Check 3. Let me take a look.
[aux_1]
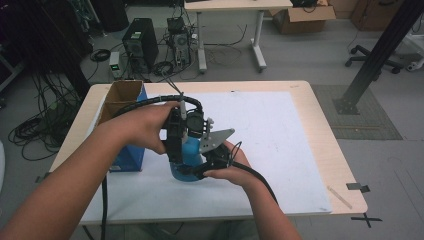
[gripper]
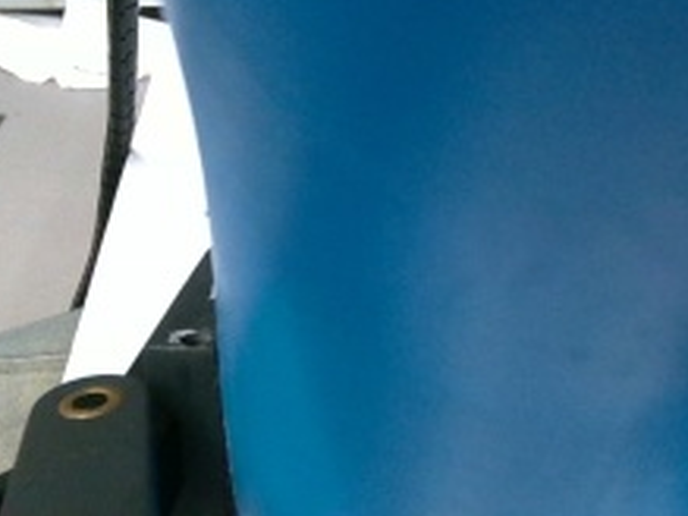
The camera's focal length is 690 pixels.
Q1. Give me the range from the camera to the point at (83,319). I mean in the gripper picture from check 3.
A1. about 0.260 metres

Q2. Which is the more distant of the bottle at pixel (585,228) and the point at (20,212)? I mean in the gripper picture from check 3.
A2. the point at (20,212)

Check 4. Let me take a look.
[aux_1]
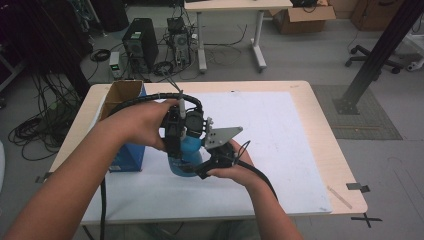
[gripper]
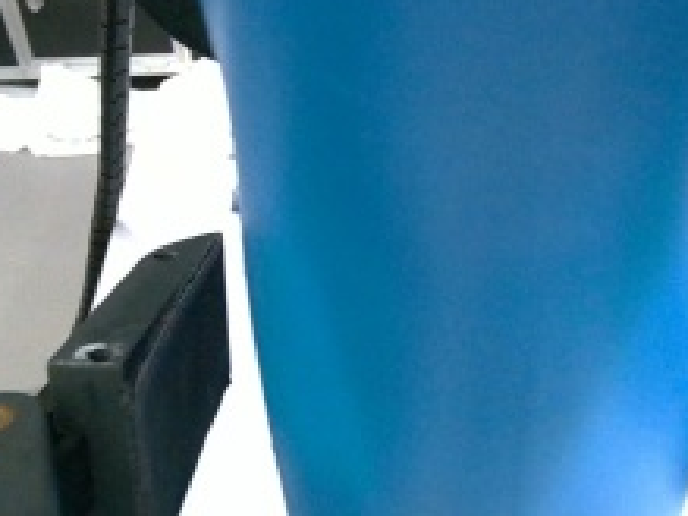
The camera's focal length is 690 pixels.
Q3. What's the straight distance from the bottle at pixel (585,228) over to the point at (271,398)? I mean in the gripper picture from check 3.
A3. about 0.033 metres

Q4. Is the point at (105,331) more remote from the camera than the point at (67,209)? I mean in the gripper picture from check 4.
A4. no

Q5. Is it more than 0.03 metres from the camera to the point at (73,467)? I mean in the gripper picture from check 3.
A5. yes

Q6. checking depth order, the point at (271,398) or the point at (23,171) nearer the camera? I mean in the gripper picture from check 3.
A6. the point at (271,398)

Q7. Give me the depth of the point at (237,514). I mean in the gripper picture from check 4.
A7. about 0.228 metres

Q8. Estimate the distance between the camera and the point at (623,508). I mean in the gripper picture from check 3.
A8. about 0.060 metres

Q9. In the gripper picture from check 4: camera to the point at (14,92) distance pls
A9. about 1.707 metres

